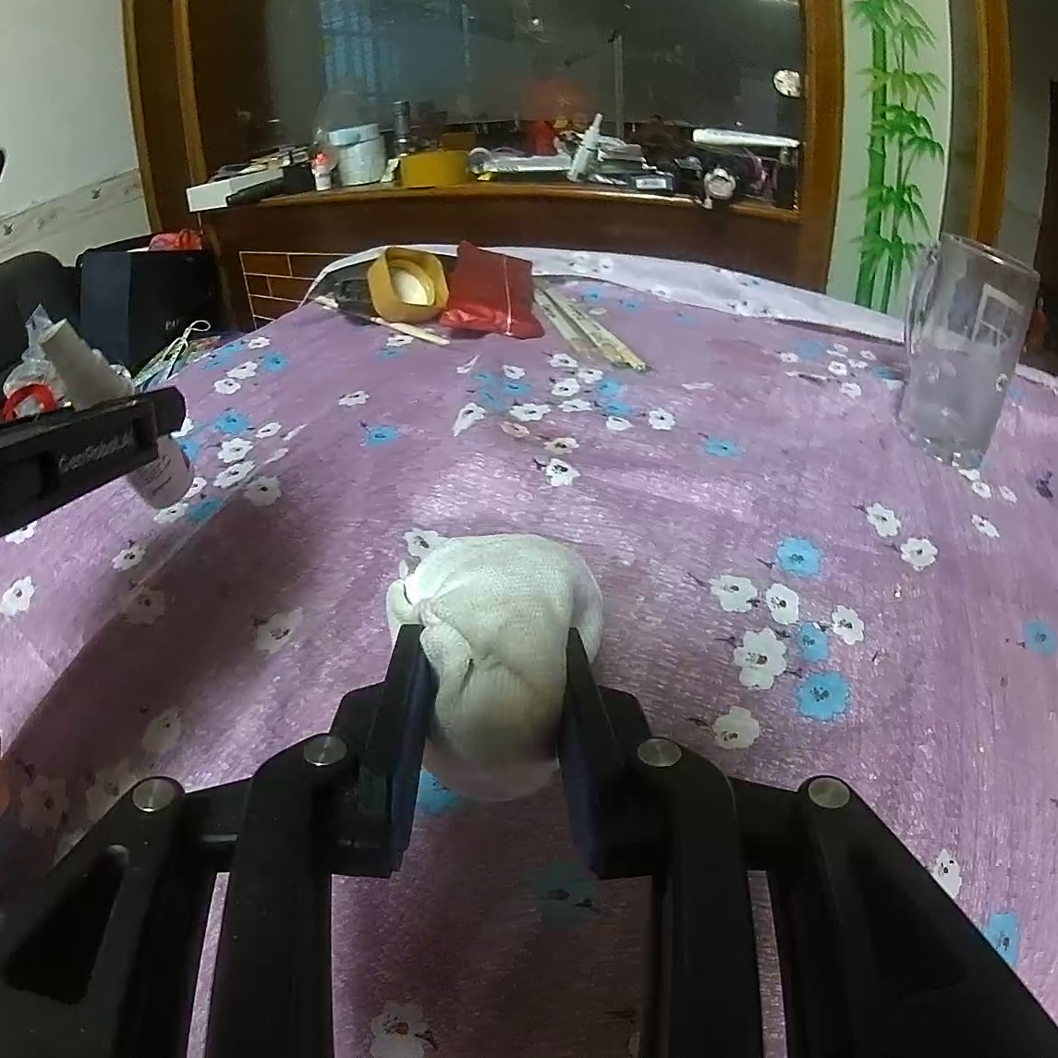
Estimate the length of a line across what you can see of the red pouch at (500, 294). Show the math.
Real size ~ 7.9 cm
Endpoints: (449, 282), (532, 303)
Size in pixels = sqrt((532 - 449)**2 + (303 - 282)**2) = 86 px
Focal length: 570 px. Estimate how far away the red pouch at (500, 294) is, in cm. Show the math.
Distance from the camera = focal length * real size / size in pixels = 570 * 7.9 / 86 = 52.4 cm
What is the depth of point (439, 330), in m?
0.48
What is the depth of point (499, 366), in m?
0.42
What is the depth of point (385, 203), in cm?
83.5
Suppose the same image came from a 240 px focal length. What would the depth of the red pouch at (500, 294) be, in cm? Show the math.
Distance from the camera = focal length * real size / size in pixels = 240 * 7.9 / 86 = 22.0 cm
